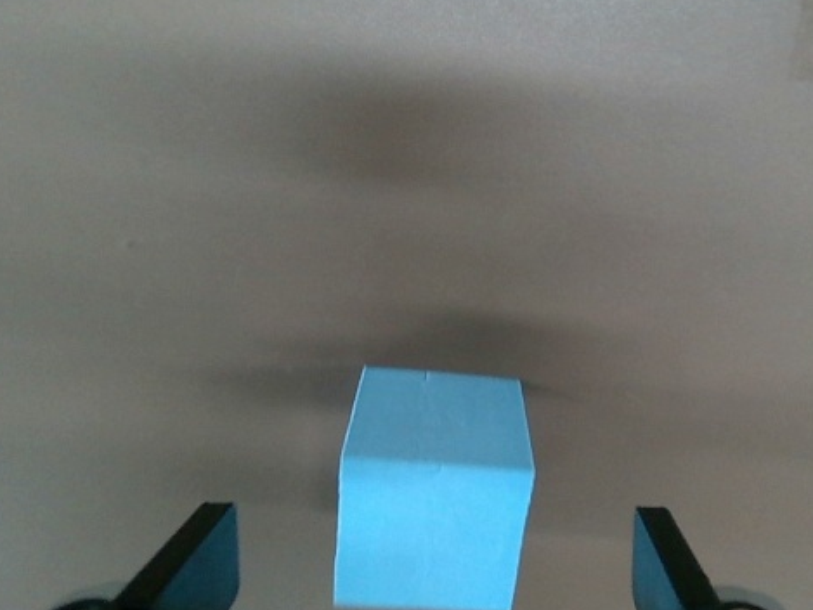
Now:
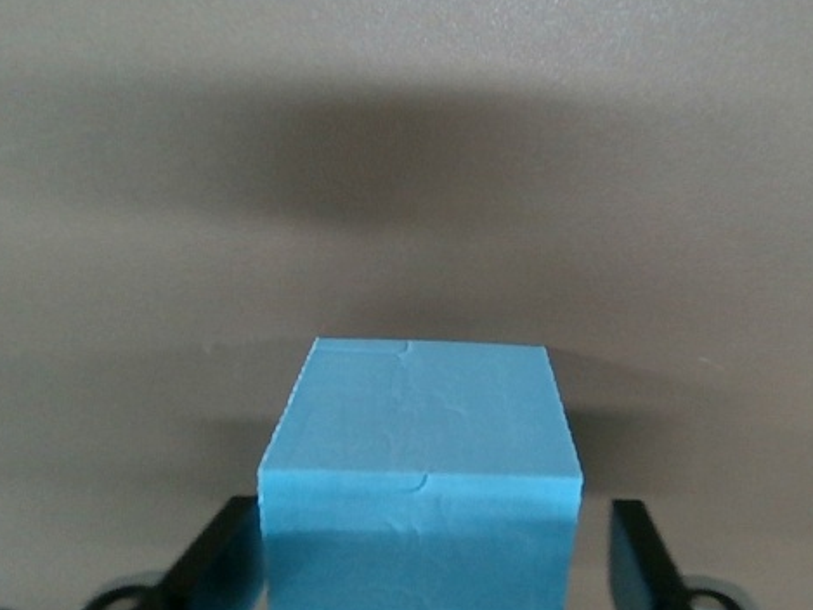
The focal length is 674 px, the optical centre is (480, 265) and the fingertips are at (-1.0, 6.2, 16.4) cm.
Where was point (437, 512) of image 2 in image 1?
[447, 493]
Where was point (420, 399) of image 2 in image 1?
[436, 414]
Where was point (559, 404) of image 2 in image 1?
[524, 421]
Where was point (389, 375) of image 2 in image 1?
[415, 396]
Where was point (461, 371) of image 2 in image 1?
[464, 394]
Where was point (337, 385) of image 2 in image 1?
[382, 401]
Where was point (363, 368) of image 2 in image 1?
[398, 390]
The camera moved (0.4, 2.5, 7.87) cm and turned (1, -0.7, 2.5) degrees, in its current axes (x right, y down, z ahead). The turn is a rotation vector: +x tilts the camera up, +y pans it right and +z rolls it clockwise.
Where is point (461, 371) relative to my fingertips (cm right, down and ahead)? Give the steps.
Same point in image 1: (464, 394)
Lens distortion: small
Corrected for the turn = (464, 394) rotated by (-1, 0.7, -2.5) degrees = (478, 407)
Disparity in y = 407 − 371 = 36 px
Pixels from centre = 407 − 265 = 142 px
Depth = (focal length × move down − pixels from centre × move ahead) ÷ disparity = (674 × 2.5 − 142 × 7.87) ÷ 36 = (1685 − 1117.54) ÷ 36 = 567.46 ÷ 36 = 15.8 cm
Right of the camera = (x − centre x) × depth ÷ focal length = (461 − 480) × 15.8 ÷ 674 = -0.4 cm
Down from the camera = (y − centre y) × depth ÷ focal length = (371 − 265) × 15.8 ÷ 674 = 2.5 cm
Offset = (right, down, depth) − fingertips = (-0.4, 2.5, 15.8) − (-1.0, 6.2, 16.4) = (0.6, -3.7, -0.6) cm
Would the fingertips close on that exact spot? no
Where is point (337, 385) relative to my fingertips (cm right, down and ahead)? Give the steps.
Same point in image 1: (382, 401)
Lens distortion: small
Corrected for the turn = (382, 401) rotated by (-1, 0.7, -2.5) degrees = (396, 417)
Disparity in x = 396 − 337 = 59 px
Pixels from centre = 396 − 480 = -84 px
Depth = (focal length × move right − pixels from centre × move ahead) ÷ disparity = (674 × 0.4 − (-84) × 7.87) ÷ 59 = (269.6 − (-661.08)) ÷ 59 = 930.68 ÷ 59 = 15.8 cm
Right of the camera = (x − centre x) × depth ÷ focal length = (337 − 480) × 15.8 ÷ 674 = -3.4 cm
Down from the camera = (y − centre y) × depth ÷ focal length = (385 − 265) × 15.8 ÷ 674 = 2.8 cm
Offset = (right, down, depth) − fingertips = (-3.4, 2.8, 15.8) − (-1.0, 6.2, 16.4) = (-2.4, -3.4, -0.6) cm
Would the fingertips close on that exact spot? no
